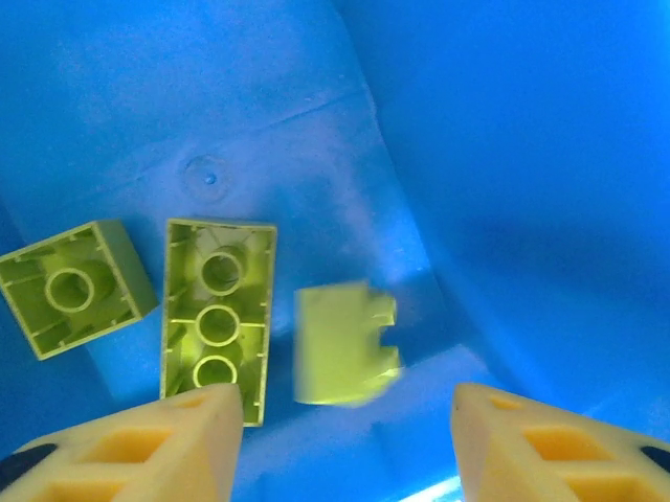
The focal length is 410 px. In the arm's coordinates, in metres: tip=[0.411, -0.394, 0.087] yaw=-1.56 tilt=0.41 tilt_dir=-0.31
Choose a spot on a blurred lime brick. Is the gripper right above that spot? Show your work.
Blurred lime brick: pixel (339, 345)
Going straight down, the gripper lands at: (332, 364)
Offset right in the picture ≈ 0.002 m
Offset up in the picture ≈ 0.005 m
Picture right, in the arm's axes = (cos(yaw), sin(yaw)) = (cos(-1.56), sin(-1.56)) = (0.011, -1.000)
Picture up, in the arm's axes = (-sin(yaw), cos(yaw)) = (1.000, 0.011)
Move = offset right × picture right + offset up × picture up = 0.002 × (0.011, -1.000) + 0.005 × (1.000, 0.011) = (0.005, -0.002) m
New position = tip + move = (0.411, -0.394) + (0.005, -0.002) = (0.416, -0.396) m
Length of the move = √(0.005² + (-0.002)²) = 0.005 m
Lined up (within 0.02 m)? 0.005 < 0.02, so yes
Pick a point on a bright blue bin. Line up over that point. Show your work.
Bright blue bin: pixel (503, 157)
Going straight down, the gripper lands at: (332, 364)
Offset right in the picture ≈ 0.030 m
Offset up in the picture ≈ 0.054 m
Picture right, in the arm's axes = (cos(yaw), sin(yaw)) = (cos(-1.56), sin(-1.56)) = (0.011, -1.000)
Picture up, in the arm's axes = (-sin(yaw), cos(yaw)) = (1.000, 0.011)
Move = offset right × picture right + offset up × picture up = 0.030 × (0.011, -1.000) + 0.054 × (1.000, 0.011) = (0.054, -0.029) m
New position = tip + move = (0.411, -0.394) + (0.054, -0.029) = (0.465, -0.423) m
Length of the move = √(0.054² + (-0.029)²) = 0.061 m
Lined up before moving (within 0.02 m)? 0.061 ≥ 0.02, so no
